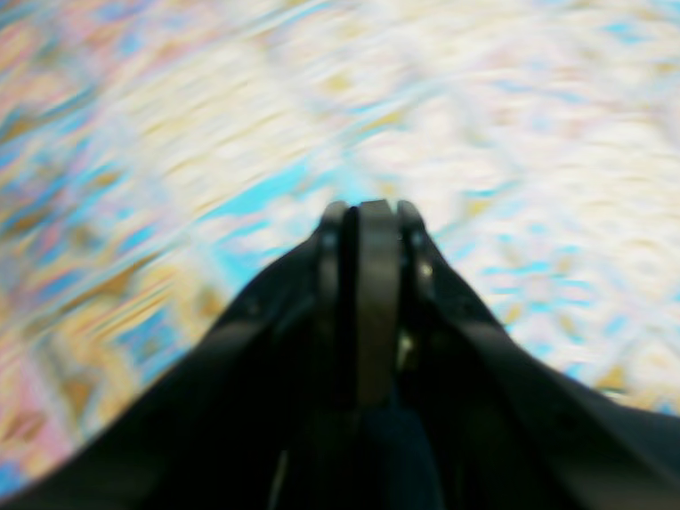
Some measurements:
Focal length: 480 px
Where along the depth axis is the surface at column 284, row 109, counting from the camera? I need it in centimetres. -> 28.0 centimetres.
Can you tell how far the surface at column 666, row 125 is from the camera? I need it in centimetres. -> 28.8 centimetres.
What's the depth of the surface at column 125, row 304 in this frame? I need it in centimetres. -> 23.4 centimetres.
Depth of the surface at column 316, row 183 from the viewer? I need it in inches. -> 10.3 inches.
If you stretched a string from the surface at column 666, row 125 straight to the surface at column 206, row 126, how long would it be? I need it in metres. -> 0.277 metres.
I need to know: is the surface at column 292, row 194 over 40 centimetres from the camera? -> No.
